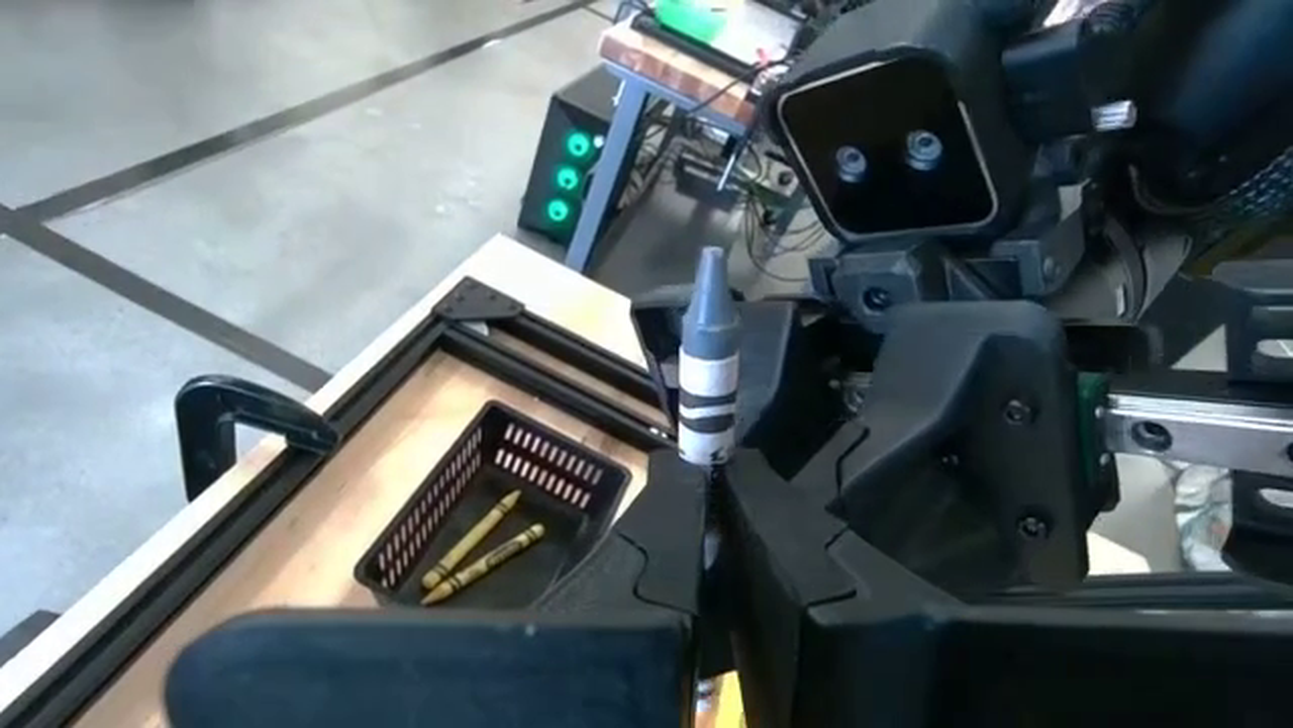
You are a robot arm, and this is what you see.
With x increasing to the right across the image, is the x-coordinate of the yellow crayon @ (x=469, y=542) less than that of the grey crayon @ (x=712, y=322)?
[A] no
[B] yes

B

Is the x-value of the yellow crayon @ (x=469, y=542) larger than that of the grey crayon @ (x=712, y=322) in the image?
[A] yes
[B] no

B

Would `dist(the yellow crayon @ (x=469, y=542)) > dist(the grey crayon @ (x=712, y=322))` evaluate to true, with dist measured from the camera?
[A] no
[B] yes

B

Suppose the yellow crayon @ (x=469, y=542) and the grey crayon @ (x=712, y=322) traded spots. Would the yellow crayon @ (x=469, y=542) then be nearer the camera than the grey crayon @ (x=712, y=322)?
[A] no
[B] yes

B

